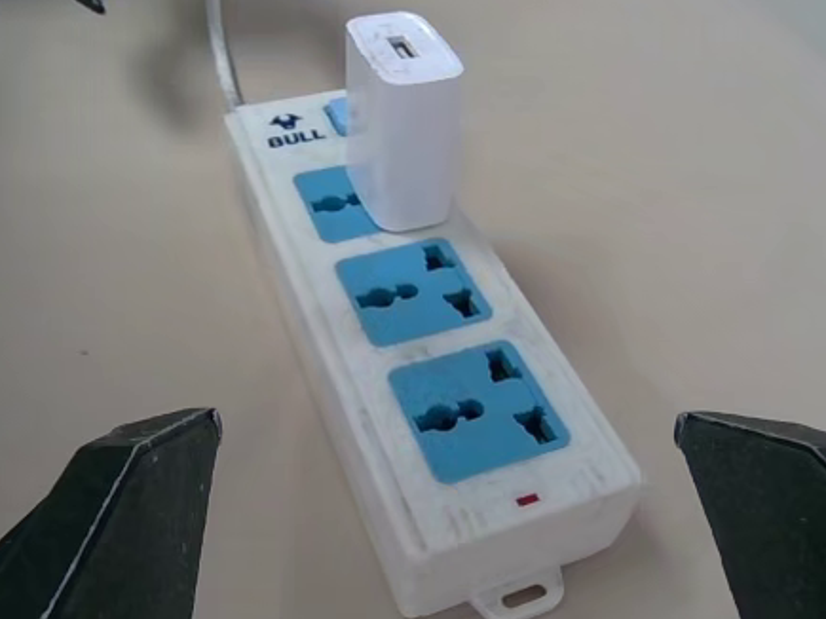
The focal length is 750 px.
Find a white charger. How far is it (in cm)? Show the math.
Location: (403, 71)
Edge pixels: (403, 12), (407, 228)
Span in pixels = sqrt((407 - 403)^2 + (228 - 12)^2) = 216 px
Actual span: about 5.8 cm
Depth = focal length * actual span / span in pixels = 750 * 5.8 / 216 = 20.1 cm
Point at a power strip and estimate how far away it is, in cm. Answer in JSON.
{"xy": [490, 475], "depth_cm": 16.3}
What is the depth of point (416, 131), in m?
0.192
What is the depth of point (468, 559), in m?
0.158
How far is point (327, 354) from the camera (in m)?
0.185
